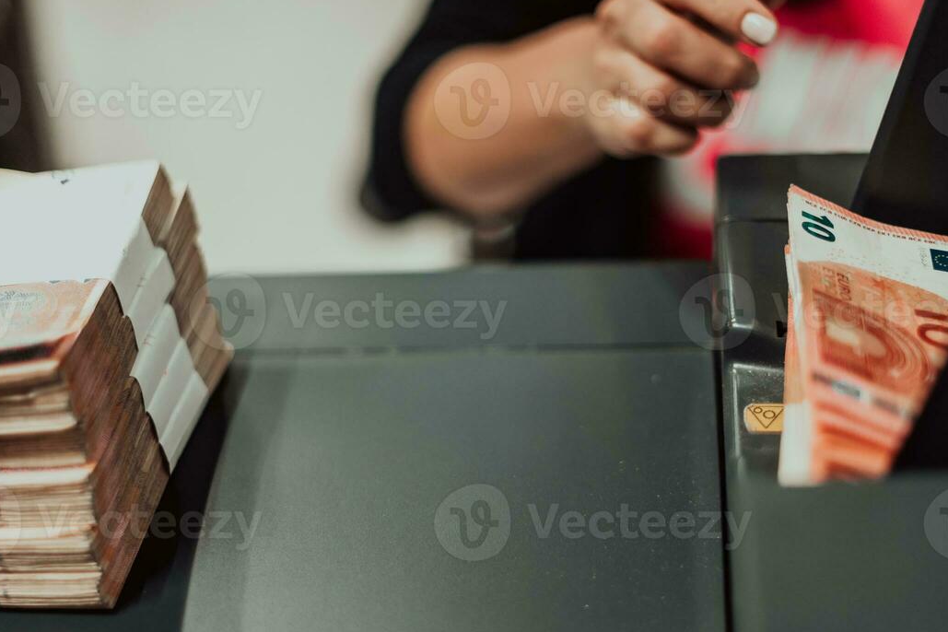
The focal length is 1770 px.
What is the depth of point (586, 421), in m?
0.703
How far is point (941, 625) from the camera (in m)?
0.568
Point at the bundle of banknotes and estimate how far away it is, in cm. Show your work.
Location: (863, 336)
Edge pixels: (836, 480), (882, 226)
Apparent size = sqrt((882 - 836)^2 + (480 - 226)^2) = 258 px
Real size: about 9.0 cm
Distance = focal length * real size / apparent size = 1770 * 9.0 / 258 = 61.7 cm
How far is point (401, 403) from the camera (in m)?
0.720
